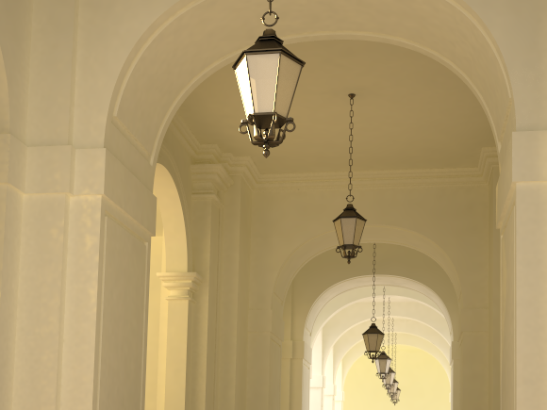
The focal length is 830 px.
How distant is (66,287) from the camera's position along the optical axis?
741 cm

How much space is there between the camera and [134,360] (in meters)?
8.17

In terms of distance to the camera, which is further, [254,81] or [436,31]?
[436,31]

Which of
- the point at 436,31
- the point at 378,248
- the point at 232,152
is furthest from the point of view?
the point at 378,248

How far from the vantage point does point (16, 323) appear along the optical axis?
7287mm

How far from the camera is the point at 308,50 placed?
1155cm

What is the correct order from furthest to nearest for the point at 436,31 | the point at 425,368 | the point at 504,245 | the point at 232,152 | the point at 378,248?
the point at 425,368, the point at 378,248, the point at 232,152, the point at 436,31, the point at 504,245

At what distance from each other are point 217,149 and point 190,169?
61 centimetres

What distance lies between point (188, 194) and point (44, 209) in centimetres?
695

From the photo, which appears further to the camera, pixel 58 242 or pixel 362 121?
pixel 362 121

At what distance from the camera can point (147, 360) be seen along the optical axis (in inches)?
807

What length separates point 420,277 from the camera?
65.4ft

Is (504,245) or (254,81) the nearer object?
(254,81)

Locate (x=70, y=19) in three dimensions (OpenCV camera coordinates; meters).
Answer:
(-1.85, -1.64, 8.03)

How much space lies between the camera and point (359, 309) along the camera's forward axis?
29.1 meters

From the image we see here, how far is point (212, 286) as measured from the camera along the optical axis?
14487 millimetres

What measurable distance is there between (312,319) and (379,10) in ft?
43.6

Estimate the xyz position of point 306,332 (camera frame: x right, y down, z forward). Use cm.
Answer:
(81, 313, 2039)

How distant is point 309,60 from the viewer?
11830 mm

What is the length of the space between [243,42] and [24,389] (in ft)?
13.8

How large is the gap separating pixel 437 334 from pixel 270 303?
17.8 meters

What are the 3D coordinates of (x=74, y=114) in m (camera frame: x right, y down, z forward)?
(-1.81, -0.80, 7.87)

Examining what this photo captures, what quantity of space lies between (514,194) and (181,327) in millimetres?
7837
